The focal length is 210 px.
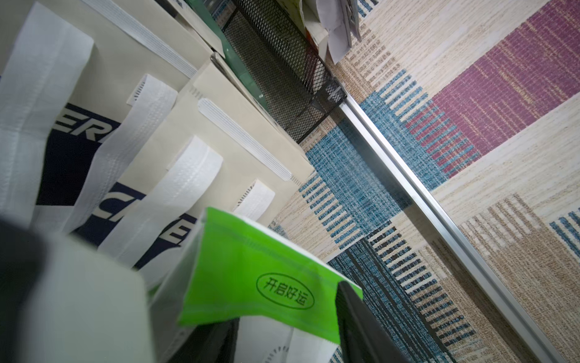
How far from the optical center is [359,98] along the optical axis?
1.419ft

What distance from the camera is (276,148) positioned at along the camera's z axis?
17.4 cm

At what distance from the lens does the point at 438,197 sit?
0.403 meters

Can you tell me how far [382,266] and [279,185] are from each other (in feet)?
1.209

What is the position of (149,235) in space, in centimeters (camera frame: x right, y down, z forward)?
(-9.1, 3.2, 13.5)

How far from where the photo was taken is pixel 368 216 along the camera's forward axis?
448 mm

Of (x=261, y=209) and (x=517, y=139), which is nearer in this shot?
(x=261, y=209)

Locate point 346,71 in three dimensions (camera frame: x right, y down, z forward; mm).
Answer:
(118, -216, 436)

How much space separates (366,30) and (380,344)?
0.501 m

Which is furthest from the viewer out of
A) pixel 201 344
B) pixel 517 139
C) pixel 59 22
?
pixel 517 139

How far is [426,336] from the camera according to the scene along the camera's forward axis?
1.404ft

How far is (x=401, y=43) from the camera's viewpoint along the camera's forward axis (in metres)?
0.399

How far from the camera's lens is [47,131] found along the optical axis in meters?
0.123

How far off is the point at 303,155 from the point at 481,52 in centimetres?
40.1

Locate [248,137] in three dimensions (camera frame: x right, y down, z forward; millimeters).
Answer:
(-32, -31, 158)

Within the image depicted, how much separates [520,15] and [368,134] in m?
0.289

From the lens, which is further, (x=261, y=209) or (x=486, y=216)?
(x=486, y=216)

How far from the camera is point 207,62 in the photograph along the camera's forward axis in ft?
0.456

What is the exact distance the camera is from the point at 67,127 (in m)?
0.153

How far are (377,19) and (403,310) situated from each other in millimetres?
554

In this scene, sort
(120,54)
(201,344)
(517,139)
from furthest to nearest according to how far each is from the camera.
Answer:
1. (517,139)
2. (120,54)
3. (201,344)

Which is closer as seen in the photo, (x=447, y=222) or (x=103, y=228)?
(x=103, y=228)

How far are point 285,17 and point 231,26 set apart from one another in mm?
251
